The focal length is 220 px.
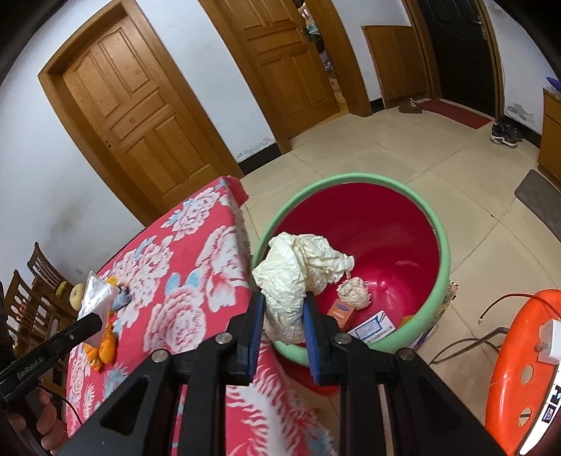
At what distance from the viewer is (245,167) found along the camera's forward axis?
1.642 metres

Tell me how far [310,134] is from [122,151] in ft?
5.478

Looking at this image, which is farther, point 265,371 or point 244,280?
point 244,280

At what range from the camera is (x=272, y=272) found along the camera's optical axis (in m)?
0.121

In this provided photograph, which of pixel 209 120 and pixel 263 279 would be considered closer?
pixel 263 279

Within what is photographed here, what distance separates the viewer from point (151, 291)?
0.282 metres

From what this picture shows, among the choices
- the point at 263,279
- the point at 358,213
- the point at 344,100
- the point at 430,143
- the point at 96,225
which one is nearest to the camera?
the point at 263,279

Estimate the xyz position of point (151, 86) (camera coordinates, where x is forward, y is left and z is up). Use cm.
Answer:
(110.2, 100.5, 122.3)

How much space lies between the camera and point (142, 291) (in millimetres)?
293

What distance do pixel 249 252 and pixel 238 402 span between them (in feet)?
0.665

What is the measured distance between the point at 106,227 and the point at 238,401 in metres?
2.065

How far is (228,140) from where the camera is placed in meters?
1.458

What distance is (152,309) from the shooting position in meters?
0.255

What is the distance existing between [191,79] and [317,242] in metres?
1.588

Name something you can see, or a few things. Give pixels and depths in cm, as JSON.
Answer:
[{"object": "bin", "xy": [440, 245], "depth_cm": 16.7}]

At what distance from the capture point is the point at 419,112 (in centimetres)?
136.6

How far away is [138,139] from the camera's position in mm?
1339

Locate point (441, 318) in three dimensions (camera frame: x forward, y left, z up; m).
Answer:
(0.518, -0.513, -0.238)
